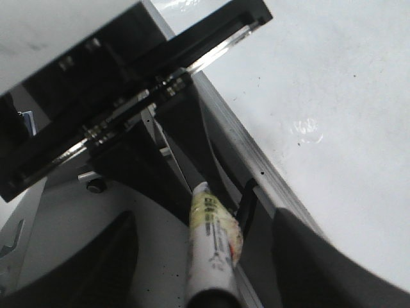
Q1. how far sideways is the board seen at <333, 96> from the tool tip
(Unit: centimetres)
A1. 10 right

Q2. Gripper-frame vertical error to the board seen at <333, 96> in centimetres?
A2. 2 up

Q3. Compute the distance along the gripper's forward axis from the finger tips to the board seen at <333, 96>. (Unit: centimetres)
A3. 15

